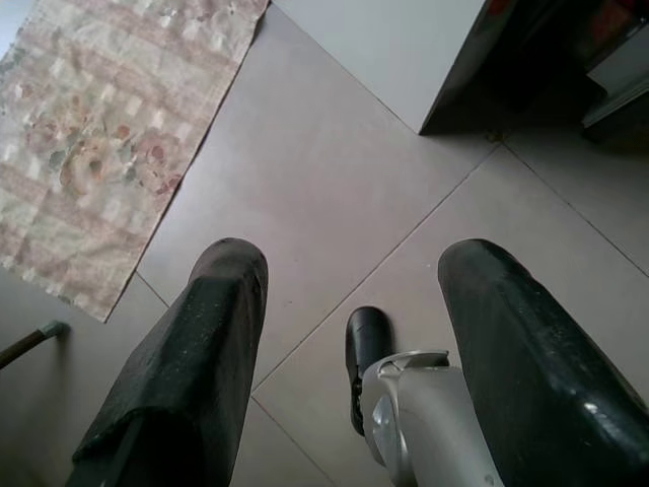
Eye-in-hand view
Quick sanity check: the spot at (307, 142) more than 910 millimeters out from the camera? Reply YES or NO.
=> NO
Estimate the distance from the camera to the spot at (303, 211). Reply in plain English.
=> The spot at (303, 211) sits 670 millimeters from the camera.
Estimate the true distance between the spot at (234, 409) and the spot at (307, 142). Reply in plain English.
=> The spot at (307, 142) lies at a distance from the spot at (234, 409) of about 634 millimeters.
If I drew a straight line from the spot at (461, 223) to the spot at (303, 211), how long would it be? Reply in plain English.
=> In the real scene, the spot at (461, 223) and the spot at (303, 211) are separated by 252 millimeters, point to point.
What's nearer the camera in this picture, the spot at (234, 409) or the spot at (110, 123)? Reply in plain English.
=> Comparing the spot at (234, 409) with the spot at (110, 123), the nearer to the camera is the spot at (234, 409).
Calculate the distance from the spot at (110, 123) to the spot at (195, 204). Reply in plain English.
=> The spot at (195, 204) lies at a distance from the spot at (110, 123) of about 205 millimeters.
